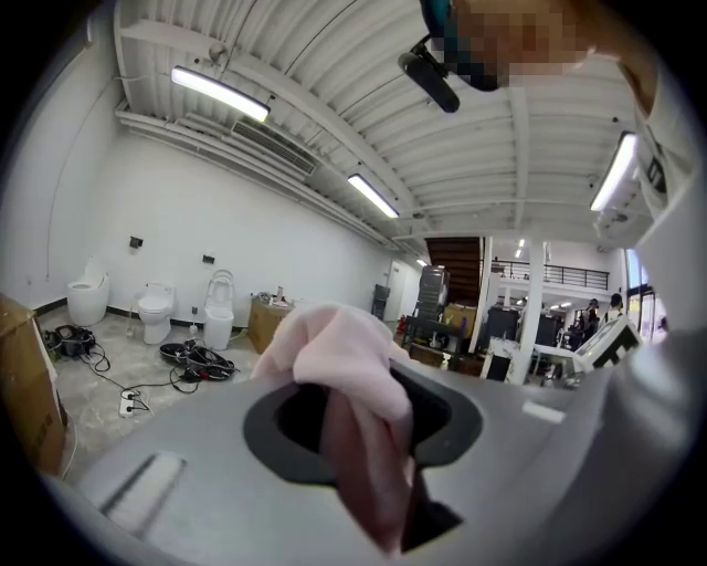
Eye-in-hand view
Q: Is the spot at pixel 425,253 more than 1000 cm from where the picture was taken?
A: No
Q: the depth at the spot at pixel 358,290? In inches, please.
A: 166.7 in
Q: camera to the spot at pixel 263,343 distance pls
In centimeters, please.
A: 190.1 cm
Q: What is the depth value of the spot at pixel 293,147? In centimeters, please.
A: 187.4 cm
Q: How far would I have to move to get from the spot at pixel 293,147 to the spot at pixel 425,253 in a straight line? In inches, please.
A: 175.5 in
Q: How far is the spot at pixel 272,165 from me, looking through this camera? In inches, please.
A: 76.1 in
